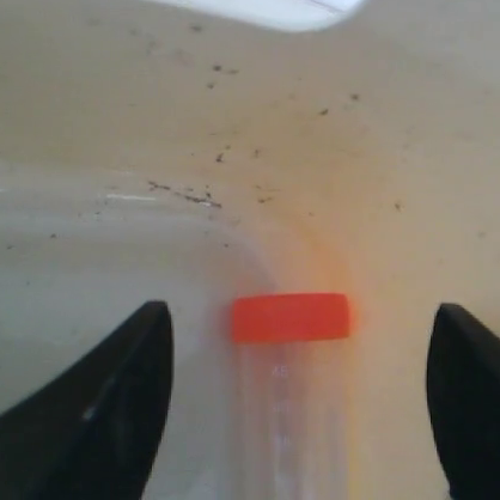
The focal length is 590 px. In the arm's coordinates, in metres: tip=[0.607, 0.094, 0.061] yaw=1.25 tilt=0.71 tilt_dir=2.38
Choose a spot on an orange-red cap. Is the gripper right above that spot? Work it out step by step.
Orange-red cap: at (275, 321)
Going straight down, the gripper lands at: (242, 345)
Error right in the image ≈ 0.007 m
Error up in the image ≈ 0.007 m
Image right, in the arm's axes = (cos(yaw), sin(yaw)) = (cos(1.25), sin(1.25)) = (0.315, 0.949)
Image up, in the arm's axes = (-sin(yaw), cos(yaw)) = (-0.949, 0.315)
Move = error right × image right + error up × image up = 0.007 × (0.315, 0.949) + 0.007 × (-0.949, 0.315) = (-0.004, 0.009) m
Target = tip + move = (0.607, 0.094) + (-0.004, 0.009) = (0.603, 0.103) m
Distance to move = √((-0.004)² + 0.009²) = 0.010 m
Lined up (within 0.02 m)? 0.010 < 0.02, so yes
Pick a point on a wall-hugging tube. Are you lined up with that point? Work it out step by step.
Wall-hugging tube: at (275, 449)
Going straight down, the gripper lands at: (242, 345)
Error right in the image ≈ 0.012 m
Error up in the image ≈ -0.028 m
Image right, in the arm's axes = (cos(yaw), sin(yaw)) = (cos(1.25), sin(1.25)) = (0.315, 0.949)
Image up, in the arm's axes = (-sin(yaw), cos(yaw)) = (-0.949, 0.315)
Move = error right × image right + error up × image up = 0.012 × (0.315, 0.949) + (-0.028) × (-0.949, 0.315) = (0.030, 0.003) m
Target = tip + move = (0.607, 0.094) + (0.030, 0.003) = (0.637, 0.097) m
Distance to move = √(0.030² + 0.003²) = 0.030 m
Lined up (within 0.02 m)? 0.030 ≥ 0.02, so no
